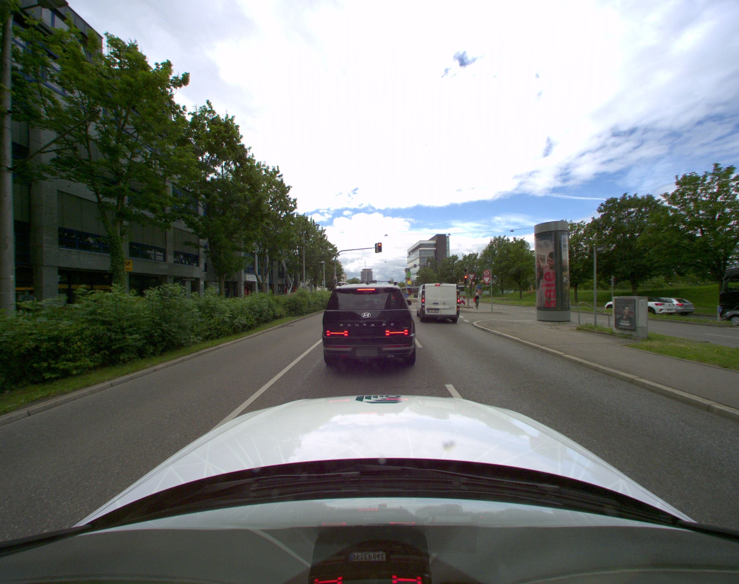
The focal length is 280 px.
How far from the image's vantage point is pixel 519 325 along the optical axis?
11557 mm

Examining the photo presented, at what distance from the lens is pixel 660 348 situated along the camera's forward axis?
20.9 feet

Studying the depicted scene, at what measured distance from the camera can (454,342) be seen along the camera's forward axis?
8.03m

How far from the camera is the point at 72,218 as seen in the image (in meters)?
14.2

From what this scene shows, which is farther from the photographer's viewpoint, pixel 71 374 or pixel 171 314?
pixel 171 314

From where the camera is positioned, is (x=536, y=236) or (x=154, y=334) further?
(x=536, y=236)

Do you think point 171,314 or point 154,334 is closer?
point 154,334

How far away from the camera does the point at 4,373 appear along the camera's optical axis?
14.3ft

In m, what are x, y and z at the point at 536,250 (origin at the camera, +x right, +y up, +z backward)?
(8.20, 1.99, -14.00)

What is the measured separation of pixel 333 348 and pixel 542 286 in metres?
12.5

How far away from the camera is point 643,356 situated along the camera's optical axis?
18.9ft

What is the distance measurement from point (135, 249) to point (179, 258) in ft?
13.3

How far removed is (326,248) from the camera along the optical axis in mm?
49415

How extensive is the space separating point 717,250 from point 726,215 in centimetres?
256

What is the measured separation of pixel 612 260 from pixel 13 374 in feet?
154

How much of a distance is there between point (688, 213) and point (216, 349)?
108 feet

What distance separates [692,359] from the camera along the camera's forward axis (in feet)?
18.2

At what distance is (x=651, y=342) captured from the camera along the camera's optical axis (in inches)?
275

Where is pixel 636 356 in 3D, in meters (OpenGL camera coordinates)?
(5.53, -1.37, -5.85)

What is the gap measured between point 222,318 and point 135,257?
13524 millimetres

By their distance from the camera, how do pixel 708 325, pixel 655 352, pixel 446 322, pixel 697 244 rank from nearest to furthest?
1. pixel 655 352
2. pixel 446 322
3. pixel 708 325
4. pixel 697 244

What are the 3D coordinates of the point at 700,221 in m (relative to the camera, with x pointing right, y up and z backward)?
(24.47, 5.13, -20.77)

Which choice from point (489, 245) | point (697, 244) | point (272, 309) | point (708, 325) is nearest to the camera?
point (272, 309)
